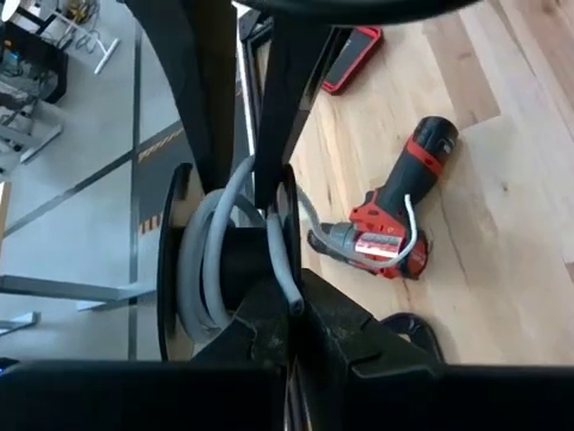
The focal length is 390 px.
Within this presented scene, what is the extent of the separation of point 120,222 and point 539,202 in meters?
2.27

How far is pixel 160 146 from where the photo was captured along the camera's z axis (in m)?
2.25

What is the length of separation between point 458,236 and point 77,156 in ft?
10.04

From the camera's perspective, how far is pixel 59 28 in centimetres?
331.3

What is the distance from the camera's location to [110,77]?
2.87 m

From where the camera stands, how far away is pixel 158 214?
209.7 cm

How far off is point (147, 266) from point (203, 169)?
2.07m

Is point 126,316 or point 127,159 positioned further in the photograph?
point 127,159

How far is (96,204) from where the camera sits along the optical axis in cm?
251.4

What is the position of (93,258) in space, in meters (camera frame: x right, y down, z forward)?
(-1.228, 0.270, 2.365)

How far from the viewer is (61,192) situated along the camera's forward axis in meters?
2.87

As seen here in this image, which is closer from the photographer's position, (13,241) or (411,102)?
(411,102)

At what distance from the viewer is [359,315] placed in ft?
0.25

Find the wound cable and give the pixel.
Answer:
[284,281]

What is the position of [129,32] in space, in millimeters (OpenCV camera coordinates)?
(-1205, -1398, 2874)

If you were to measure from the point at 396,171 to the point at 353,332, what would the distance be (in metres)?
0.43

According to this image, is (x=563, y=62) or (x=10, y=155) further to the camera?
(x=10, y=155)

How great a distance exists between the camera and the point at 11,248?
311.0 cm
